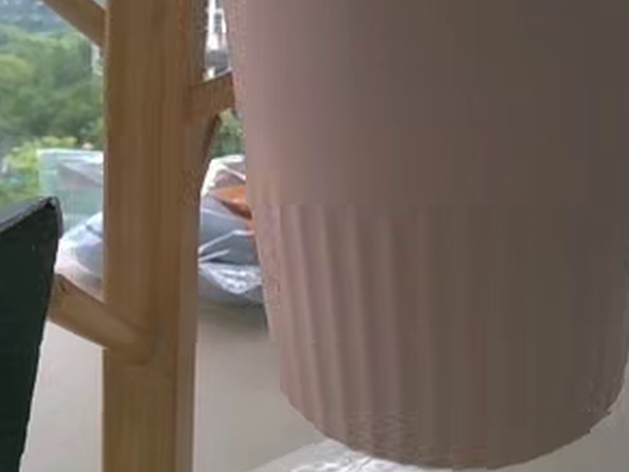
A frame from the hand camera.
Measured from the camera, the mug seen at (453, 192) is 118 millimetres away.
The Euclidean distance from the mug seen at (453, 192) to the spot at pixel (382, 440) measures 45 millimetres.
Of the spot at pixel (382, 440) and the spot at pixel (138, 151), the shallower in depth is the spot at pixel (382, 440).
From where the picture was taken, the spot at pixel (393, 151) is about 117 millimetres away.
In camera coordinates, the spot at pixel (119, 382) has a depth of 224 millimetres.
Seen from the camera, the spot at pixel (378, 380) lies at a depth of 135 millimetres.
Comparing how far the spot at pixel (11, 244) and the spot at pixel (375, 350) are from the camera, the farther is the spot at pixel (375, 350).
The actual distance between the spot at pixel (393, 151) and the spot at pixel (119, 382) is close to 133 millimetres.
